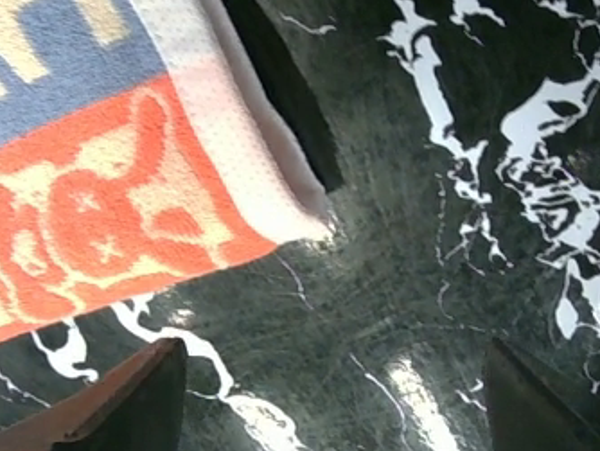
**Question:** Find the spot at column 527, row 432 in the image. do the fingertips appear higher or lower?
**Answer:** higher

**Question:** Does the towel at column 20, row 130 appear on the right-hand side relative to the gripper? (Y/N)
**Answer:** N

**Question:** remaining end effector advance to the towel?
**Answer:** 6.8 centimeters

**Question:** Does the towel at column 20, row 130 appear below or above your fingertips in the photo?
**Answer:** above

